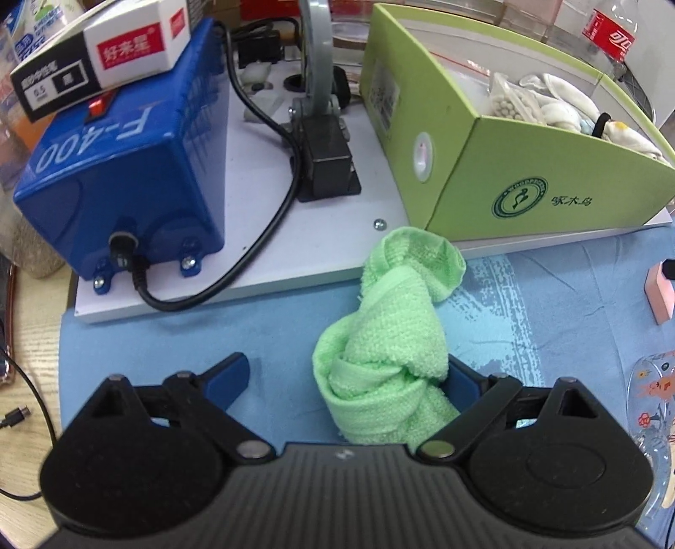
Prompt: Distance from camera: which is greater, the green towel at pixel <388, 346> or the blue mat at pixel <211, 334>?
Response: blue mat

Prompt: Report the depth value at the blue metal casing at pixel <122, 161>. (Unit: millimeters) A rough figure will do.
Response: 90

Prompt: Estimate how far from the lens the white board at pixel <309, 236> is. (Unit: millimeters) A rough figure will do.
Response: 169

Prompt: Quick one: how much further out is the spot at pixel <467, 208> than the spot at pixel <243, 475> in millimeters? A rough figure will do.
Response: 96

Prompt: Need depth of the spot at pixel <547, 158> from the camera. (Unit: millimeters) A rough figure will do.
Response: 117

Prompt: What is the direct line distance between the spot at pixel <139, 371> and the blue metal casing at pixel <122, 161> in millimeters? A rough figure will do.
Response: 111

